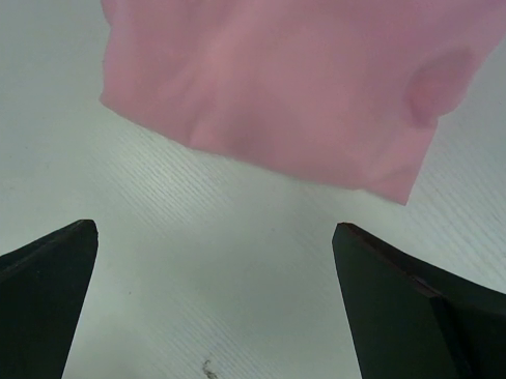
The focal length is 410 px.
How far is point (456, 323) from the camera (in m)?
0.069
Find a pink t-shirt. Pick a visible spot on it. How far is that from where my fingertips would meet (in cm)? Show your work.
Where the fingertips would meet: at (214, 230), depth ≈ 14.9 cm
Pink t-shirt: at (316, 55), depth ≈ 22.5 cm
Ahead = object depth − fingertip depth = 22.5 − 14.9 = 7.6 cm
Right of the fingertips ≈ 5.4 cm
Down from the fingertips ≈ -8.9 cm
Straight-line distance = √(ahead² + right² + down²) = √(7.6² + 5.4² + (-8.9)²) = 12.9 cm
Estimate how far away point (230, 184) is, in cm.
25.5
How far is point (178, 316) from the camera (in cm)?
28.6
